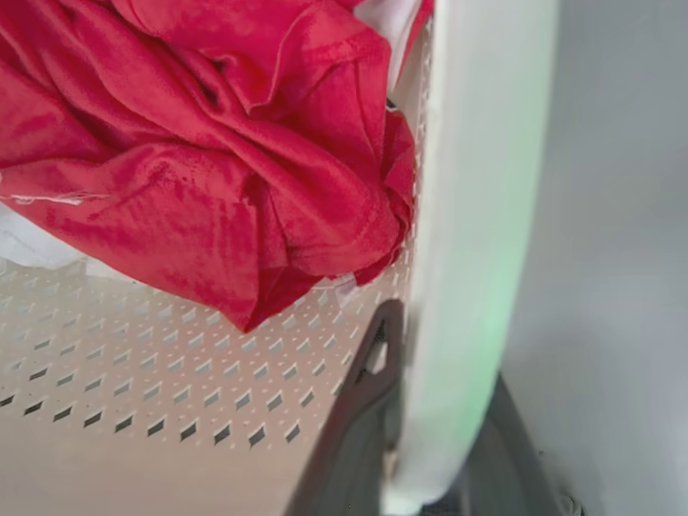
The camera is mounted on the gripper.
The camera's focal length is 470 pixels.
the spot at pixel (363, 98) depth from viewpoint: 182 mm.
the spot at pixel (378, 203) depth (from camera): 188 mm.
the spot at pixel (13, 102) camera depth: 184 mm.
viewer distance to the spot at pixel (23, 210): 191 mm.
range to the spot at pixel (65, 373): 200 mm.
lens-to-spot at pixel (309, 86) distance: 180 mm.
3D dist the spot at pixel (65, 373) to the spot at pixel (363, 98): 160 mm.
